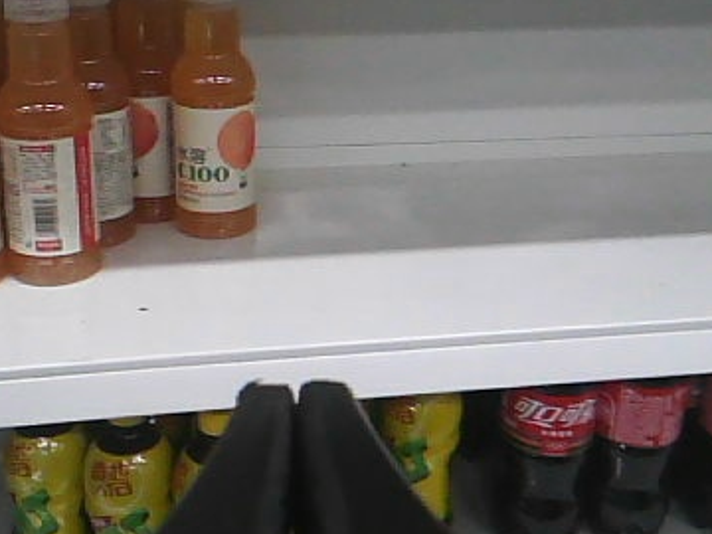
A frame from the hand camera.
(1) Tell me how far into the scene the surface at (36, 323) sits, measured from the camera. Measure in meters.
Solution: 0.615
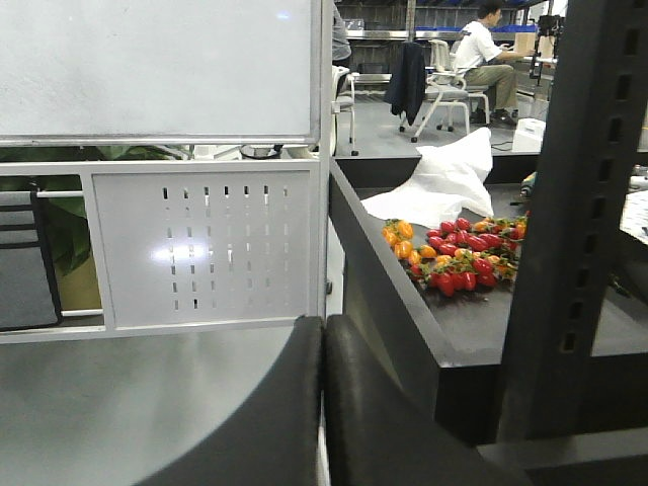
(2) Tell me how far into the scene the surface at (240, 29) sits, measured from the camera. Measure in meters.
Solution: 0.901
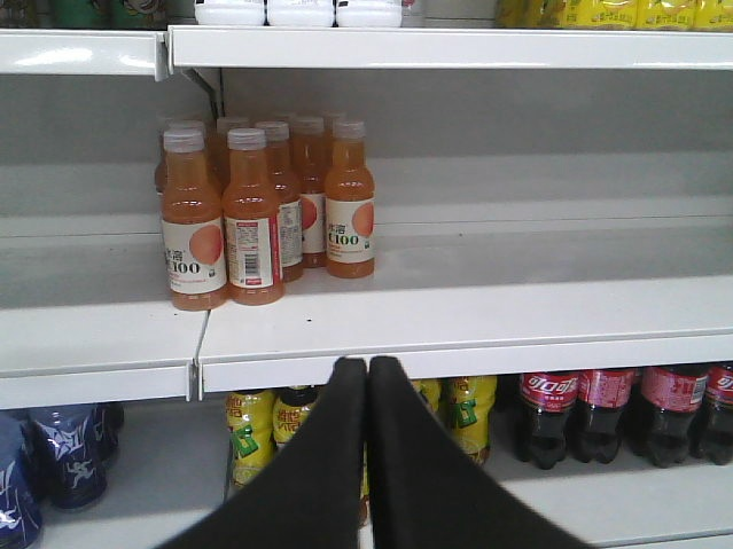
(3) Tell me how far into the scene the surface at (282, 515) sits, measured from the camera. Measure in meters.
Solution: 0.065
